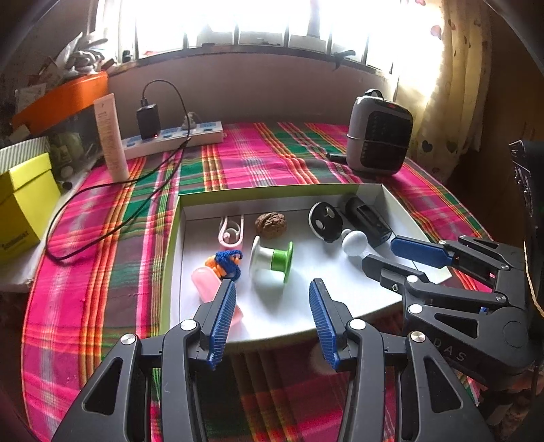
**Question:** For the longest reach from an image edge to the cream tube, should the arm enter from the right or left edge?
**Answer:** right

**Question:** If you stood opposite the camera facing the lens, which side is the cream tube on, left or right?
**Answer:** right

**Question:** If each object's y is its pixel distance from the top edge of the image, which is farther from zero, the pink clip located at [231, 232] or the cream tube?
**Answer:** the pink clip

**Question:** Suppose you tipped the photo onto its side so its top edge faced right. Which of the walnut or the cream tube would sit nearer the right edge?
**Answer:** the cream tube

